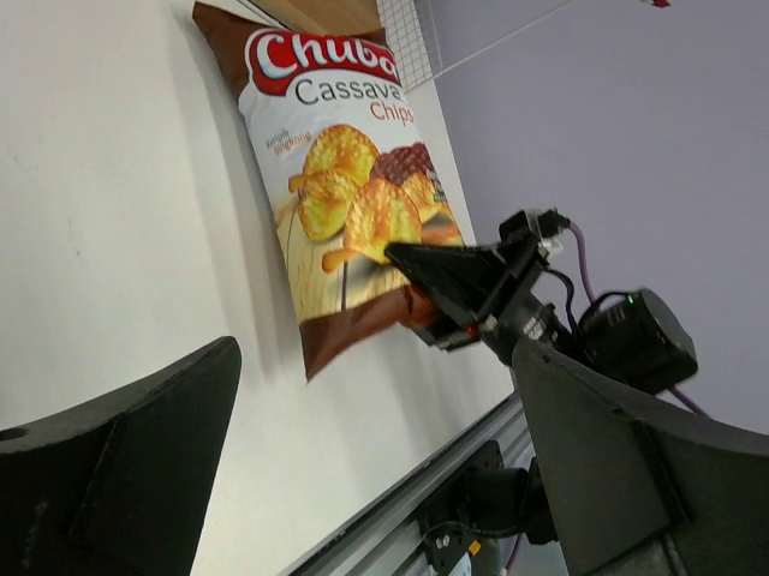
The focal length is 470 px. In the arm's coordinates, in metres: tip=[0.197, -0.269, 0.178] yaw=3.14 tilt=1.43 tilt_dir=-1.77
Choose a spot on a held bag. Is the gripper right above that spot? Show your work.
Held bag: pixel (350, 204)
Where the gripper would land: (113, 414)
Gap right in the picture ≈ 0.078 m
Gap up in the picture ≈ 0.144 m
Picture right, in the arm's axes = (cos(yaw), sin(yaw)) = (cos(3.14), sin(3.14)) = (-1.000, 0.002)
Picture up, in the arm's axes = (-sin(yaw), cos(yaw)) = (-0.002, -1.000)
Move = gap right × picture right + gap up × picture up = 0.078 × (-1.000, 0.002) + 0.144 × (-0.002, -1.000) = (-0.078, -0.144) m
New position = tip + move = (0.197, -0.269) + (-0.078, -0.144) = (0.119, -0.413) m
Distance to move = √((-0.078)² + (-0.144)²) = 0.164 m
Lined up (within 0.02 m)? 0.164 ≥ 0.02, so no
